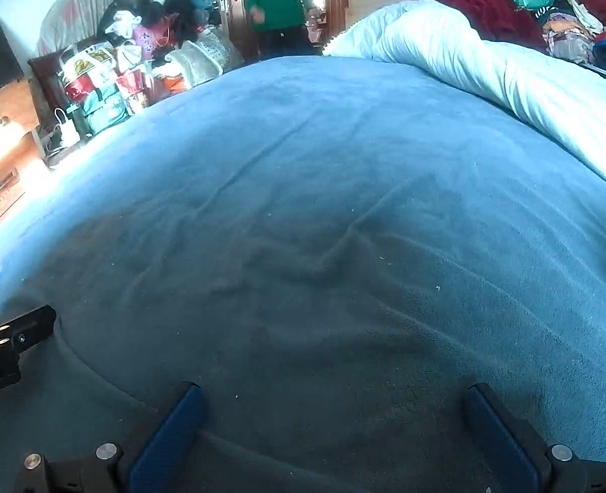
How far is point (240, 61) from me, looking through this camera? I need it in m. 1.675 m or so.
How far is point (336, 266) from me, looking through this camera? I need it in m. 0.150 m or so.
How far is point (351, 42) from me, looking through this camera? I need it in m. 0.975 m or so.
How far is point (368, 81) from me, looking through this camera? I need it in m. 0.586 m or so.
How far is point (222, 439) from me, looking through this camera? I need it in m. 0.087 m or so.
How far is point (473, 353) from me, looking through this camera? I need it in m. 0.104 m or so.
